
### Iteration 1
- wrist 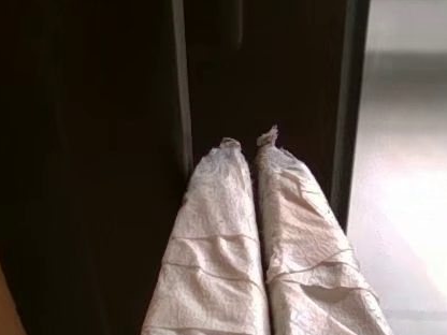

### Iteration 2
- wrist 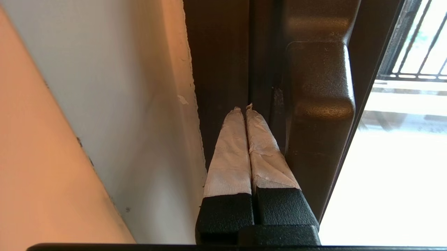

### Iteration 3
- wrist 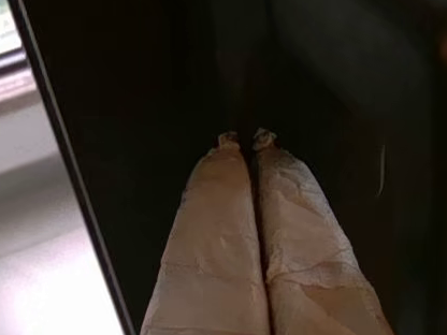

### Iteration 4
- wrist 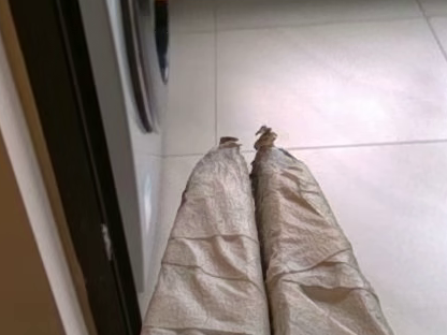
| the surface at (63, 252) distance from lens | 0.7 m |
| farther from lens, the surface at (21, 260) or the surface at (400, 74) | the surface at (400, 74) |
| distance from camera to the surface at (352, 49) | 1.9 m |
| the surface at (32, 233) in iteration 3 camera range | 1.8 m |
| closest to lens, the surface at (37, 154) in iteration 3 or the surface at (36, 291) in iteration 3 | the surface at (36, 291) in iteration 3 |
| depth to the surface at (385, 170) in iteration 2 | 1.4 m |
